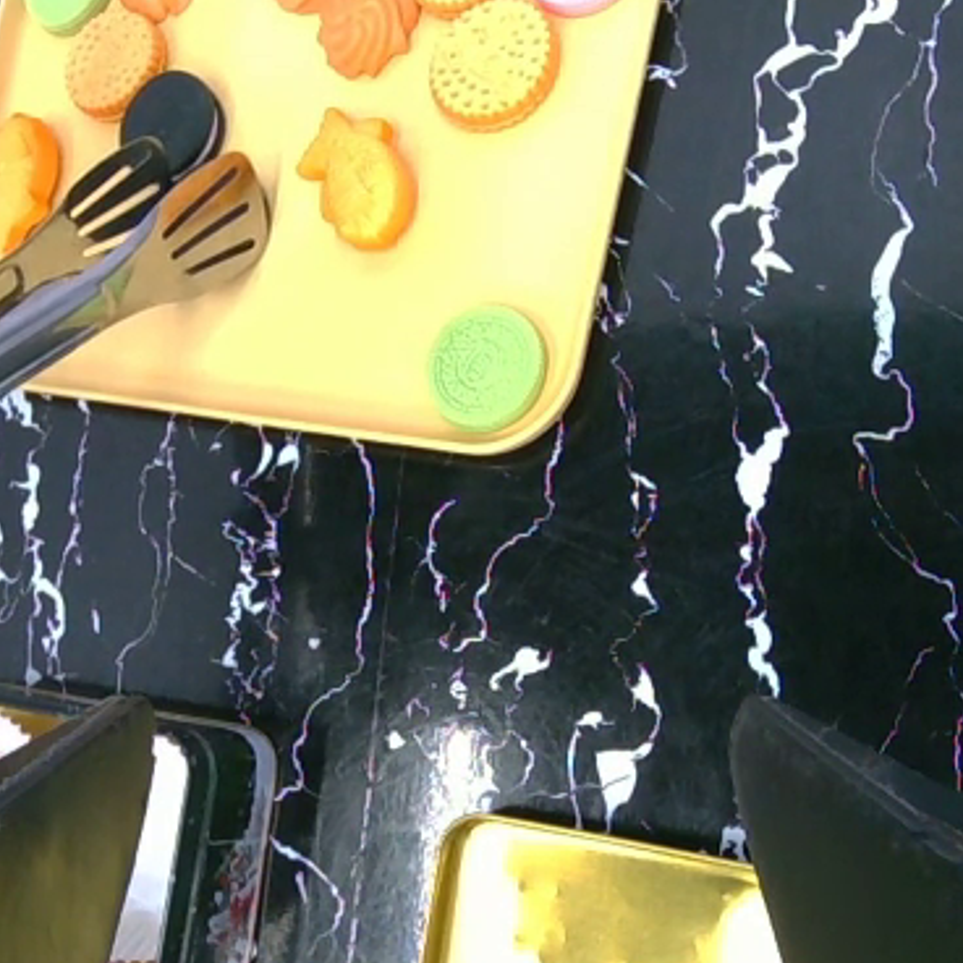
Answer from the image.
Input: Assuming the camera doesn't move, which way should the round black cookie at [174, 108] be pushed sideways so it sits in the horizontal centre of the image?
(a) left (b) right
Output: b
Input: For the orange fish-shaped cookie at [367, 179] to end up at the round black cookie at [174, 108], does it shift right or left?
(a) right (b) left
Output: b
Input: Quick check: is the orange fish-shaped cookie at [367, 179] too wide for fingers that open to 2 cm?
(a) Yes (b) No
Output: a
